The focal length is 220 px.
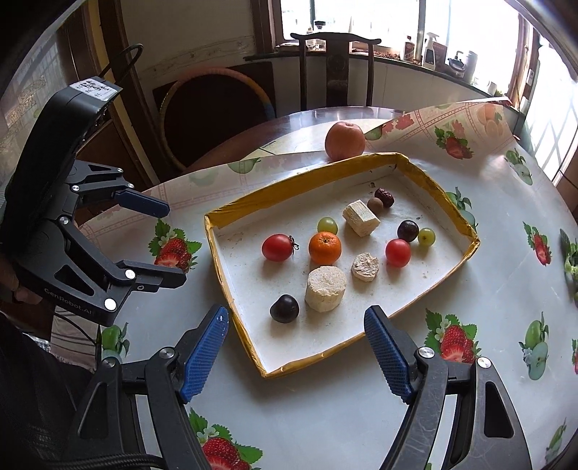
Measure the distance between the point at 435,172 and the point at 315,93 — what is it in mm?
981

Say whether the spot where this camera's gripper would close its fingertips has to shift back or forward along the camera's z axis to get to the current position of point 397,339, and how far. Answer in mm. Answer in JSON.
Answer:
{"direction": "back", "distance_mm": 48}

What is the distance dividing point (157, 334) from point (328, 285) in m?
0.201

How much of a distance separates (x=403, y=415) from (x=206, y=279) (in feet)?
0.852

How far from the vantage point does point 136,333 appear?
0.686ft

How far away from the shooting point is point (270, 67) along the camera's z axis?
0.905m

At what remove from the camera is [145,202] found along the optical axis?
16.7 centimetres

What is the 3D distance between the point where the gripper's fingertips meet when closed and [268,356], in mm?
91

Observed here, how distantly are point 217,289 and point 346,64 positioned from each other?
1.191 metres

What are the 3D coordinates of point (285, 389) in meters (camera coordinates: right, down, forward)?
(-0.009, 0.127, 0.171)

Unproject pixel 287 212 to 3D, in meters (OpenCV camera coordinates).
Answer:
(-0.010, -0.047, 0.287)

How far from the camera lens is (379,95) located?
97.8 cm

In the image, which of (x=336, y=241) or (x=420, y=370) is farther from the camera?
(x=336, y=241)

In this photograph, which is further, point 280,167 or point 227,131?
point 227,131

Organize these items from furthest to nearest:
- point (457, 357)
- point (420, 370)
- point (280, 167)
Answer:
point (280, 167) > point (457, 357) > point (420, 370)

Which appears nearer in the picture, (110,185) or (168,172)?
(110,185)

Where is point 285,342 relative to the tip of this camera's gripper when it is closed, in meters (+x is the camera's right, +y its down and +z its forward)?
(-0.010, 0.052, 0.067)

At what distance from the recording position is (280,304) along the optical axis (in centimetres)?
19.8

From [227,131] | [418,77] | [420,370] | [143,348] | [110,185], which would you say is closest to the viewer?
[420,370]

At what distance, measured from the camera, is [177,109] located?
1.066 m

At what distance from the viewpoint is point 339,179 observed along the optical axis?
29.1 cm

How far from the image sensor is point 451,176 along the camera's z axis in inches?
11.77

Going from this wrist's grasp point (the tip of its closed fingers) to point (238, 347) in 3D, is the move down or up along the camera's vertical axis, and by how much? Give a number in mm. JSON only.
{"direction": "down", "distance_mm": 60}

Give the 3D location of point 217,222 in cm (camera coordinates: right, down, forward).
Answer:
(-9.2, -3.1, 25.0)

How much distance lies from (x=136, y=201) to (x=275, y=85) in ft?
3.957

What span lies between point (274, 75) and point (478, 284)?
4.209 feet

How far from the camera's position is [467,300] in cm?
20.7
